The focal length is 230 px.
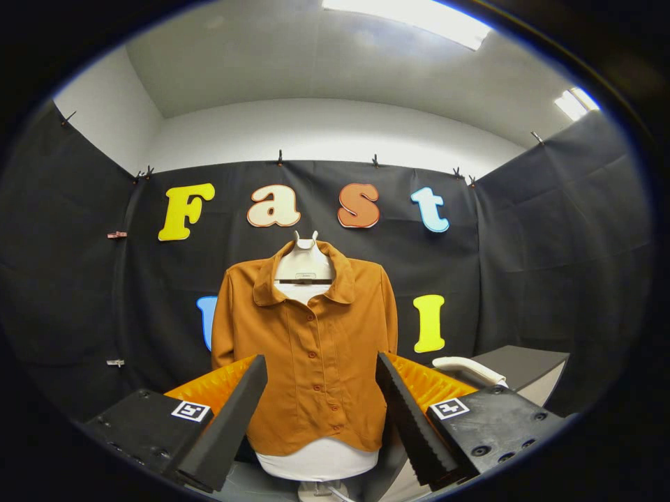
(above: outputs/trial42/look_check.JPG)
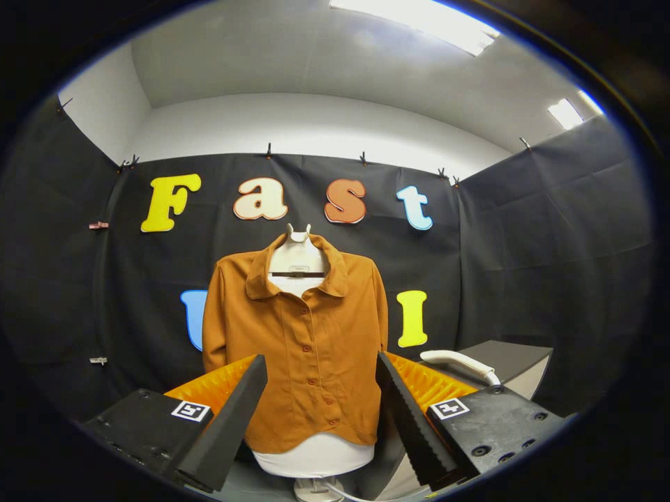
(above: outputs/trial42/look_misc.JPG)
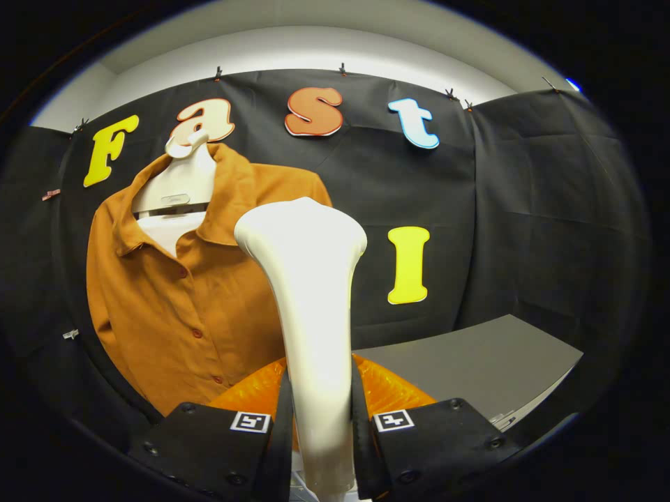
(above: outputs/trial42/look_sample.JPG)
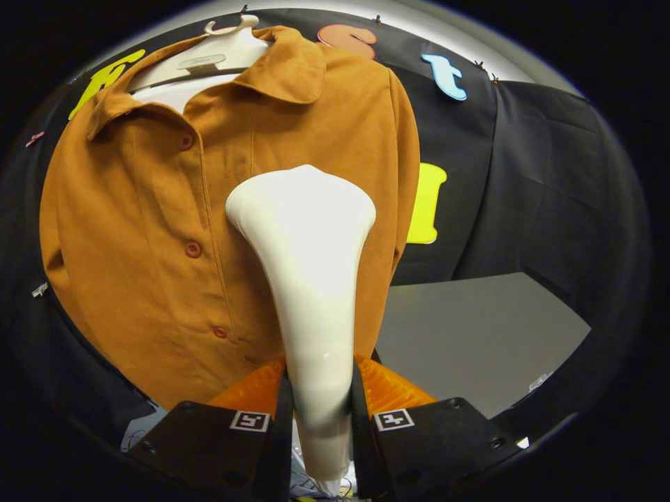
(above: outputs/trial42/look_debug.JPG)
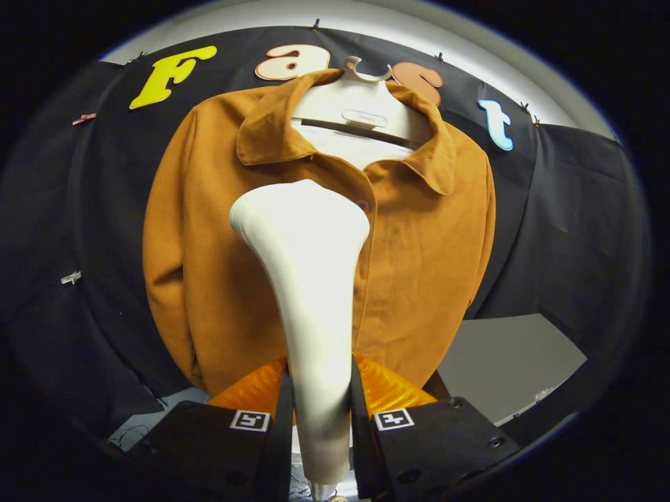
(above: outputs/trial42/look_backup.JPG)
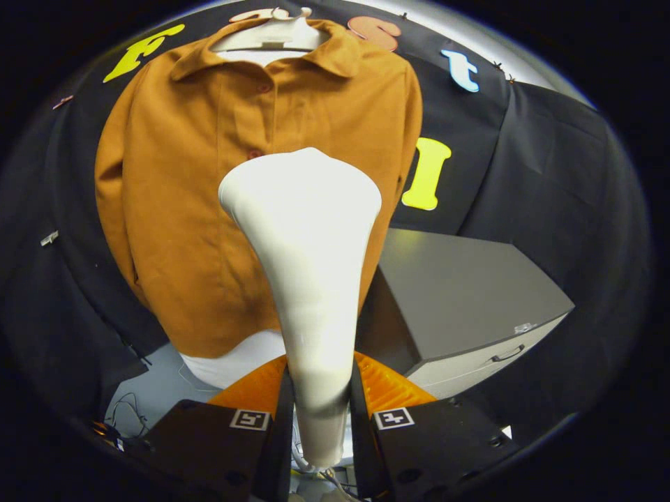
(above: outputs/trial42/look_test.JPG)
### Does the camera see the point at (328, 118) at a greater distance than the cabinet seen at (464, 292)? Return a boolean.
false

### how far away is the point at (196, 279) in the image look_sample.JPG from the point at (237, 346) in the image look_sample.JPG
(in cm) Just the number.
11

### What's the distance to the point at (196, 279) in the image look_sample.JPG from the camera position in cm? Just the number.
24

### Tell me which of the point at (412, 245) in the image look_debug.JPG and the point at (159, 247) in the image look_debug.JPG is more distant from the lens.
point at (412, 245) in the image look_debug.JPG

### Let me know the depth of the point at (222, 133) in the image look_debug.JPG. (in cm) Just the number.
13

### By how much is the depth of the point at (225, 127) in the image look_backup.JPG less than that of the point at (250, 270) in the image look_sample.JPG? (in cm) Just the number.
9

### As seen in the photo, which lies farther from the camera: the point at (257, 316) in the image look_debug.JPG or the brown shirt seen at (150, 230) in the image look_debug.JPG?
point at (257, 316) in the image look_debug.JPG

